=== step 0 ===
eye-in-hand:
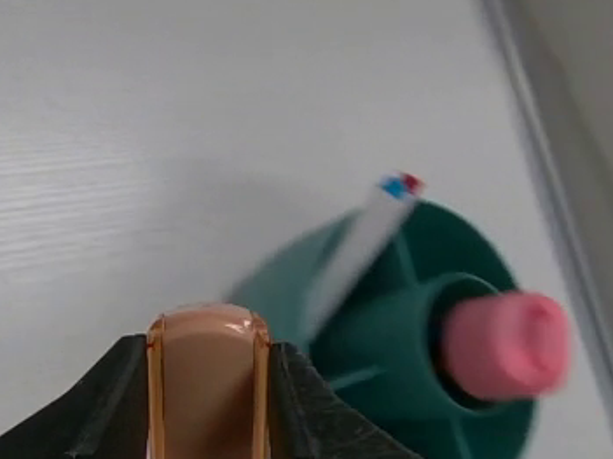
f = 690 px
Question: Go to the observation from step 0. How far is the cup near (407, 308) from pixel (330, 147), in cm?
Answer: The distance is about 17.6 cm.

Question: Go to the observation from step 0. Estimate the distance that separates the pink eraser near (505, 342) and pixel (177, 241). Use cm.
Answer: Roughly 18.2 cm.

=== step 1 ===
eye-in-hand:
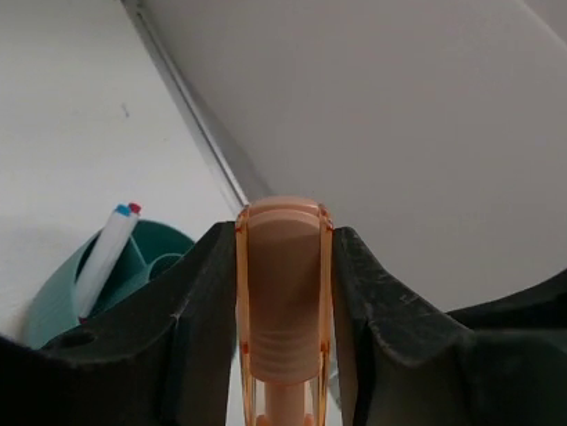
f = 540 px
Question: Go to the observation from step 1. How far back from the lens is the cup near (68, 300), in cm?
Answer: 37.4 cm.

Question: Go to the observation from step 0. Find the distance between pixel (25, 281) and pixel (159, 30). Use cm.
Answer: ~17.1 cm

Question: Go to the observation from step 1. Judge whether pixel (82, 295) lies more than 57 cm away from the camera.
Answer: no

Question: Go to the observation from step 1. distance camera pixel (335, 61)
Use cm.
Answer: Close to 71.2 cm.

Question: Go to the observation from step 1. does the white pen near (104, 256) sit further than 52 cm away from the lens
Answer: no

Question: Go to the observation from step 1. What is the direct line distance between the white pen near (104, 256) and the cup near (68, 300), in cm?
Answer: ~4.6 cm

